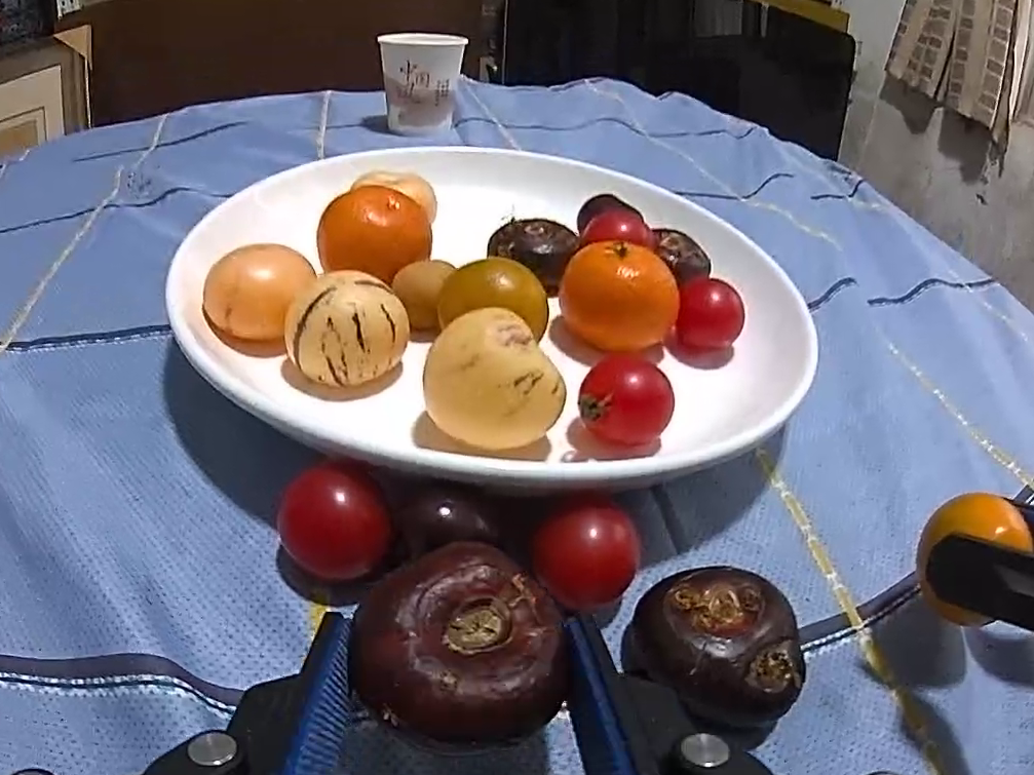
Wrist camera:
If y grows downward from the top of the photo, does the dark brown round fruit @ <461, 672> have a bigger y than the dark plum?
yes
A shout from the camera bounces off each object. Which of the paper cup or the dark brown round fruit @ <461, 672> sends its echo back quicker?
the dark brown round fruit
For the paper cup and the dark plum to be equally far from the camera by moving only the paper cup, should the paper cup go away from the camera or toward the camera?
toward the camera
Starting a slow downward pan at the top of the picture, which would a viewer see before the other: the dark plum or the dark brown round fruit @ <461, 672>?
the dark plum
